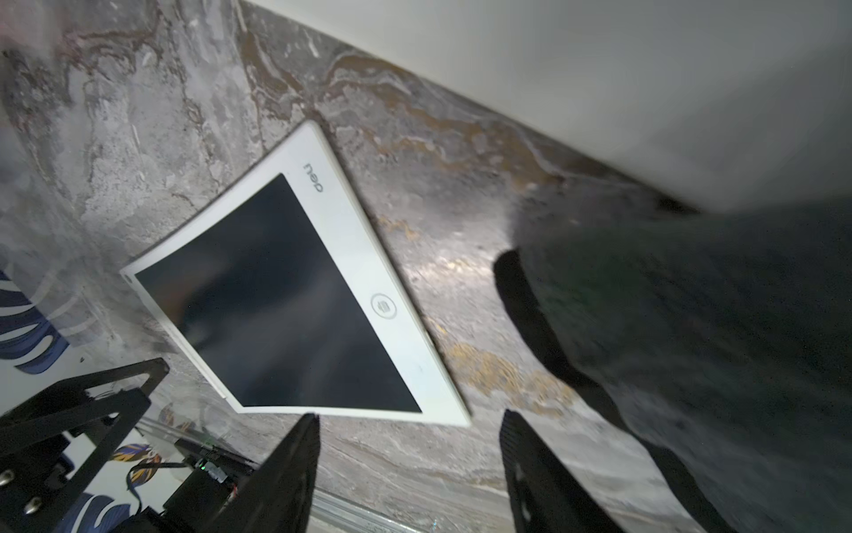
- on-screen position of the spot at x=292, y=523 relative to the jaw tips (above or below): below
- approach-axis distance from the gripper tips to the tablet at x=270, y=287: 8.8 cm
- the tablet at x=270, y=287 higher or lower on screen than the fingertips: higher
